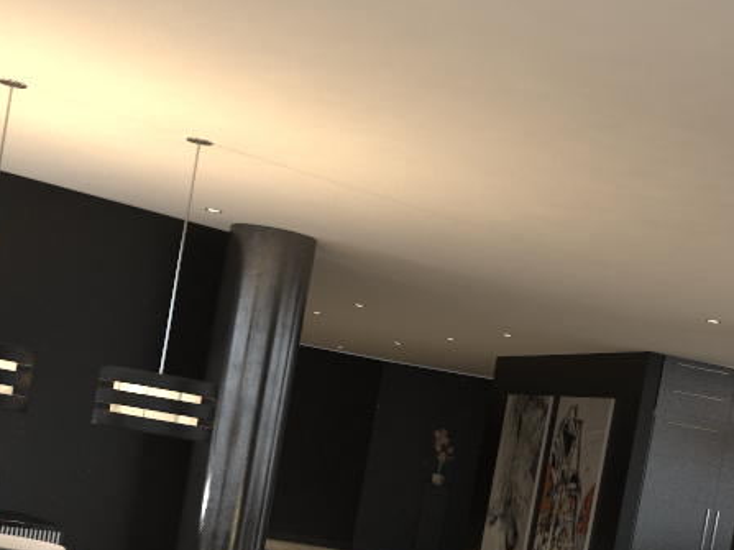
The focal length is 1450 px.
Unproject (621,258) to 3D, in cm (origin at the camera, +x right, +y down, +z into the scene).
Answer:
(136, -8, 785)

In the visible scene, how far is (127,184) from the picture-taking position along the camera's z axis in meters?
8.31

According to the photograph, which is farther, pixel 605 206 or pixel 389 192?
pixel 389 192

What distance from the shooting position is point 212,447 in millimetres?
8864

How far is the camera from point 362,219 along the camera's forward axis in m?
8.06

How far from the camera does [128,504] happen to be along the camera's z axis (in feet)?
29.9

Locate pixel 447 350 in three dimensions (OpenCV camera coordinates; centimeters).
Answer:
(91, 86, 1656)

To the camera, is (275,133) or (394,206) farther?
(394,206)

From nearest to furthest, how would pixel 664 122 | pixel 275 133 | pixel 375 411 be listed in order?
pixel 664 122 → pixel 275 133 → pixel 375 411

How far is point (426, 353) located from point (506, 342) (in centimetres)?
362

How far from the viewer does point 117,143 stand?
7070 millimetres

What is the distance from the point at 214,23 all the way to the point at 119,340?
4.66m

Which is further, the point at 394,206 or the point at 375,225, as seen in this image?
the point at 375,225

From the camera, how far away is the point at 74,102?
6279 mm

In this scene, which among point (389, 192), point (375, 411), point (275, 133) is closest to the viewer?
point (275, 133)

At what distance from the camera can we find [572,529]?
43.2ft

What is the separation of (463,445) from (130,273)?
11752mm

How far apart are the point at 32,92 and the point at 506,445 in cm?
974

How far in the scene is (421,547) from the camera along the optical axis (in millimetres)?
19851

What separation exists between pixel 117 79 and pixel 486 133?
1.42 metres

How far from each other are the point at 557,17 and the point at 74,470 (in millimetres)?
5694

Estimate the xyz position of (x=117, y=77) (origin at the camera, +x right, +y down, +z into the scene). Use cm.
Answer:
(-95, -73, 567)

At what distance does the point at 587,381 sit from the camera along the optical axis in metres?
13.7
